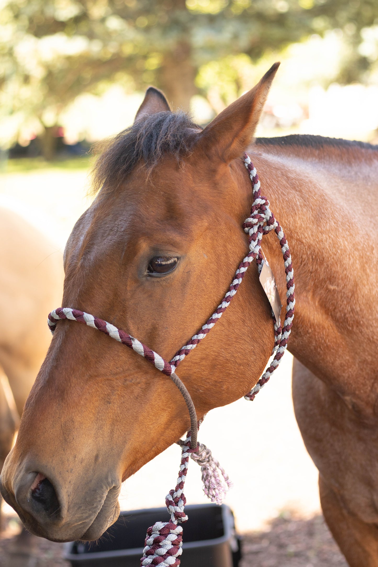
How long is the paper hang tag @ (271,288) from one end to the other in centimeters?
approx. 9.0 centimeters
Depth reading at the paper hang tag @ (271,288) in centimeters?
approx. 111.1 centimeters
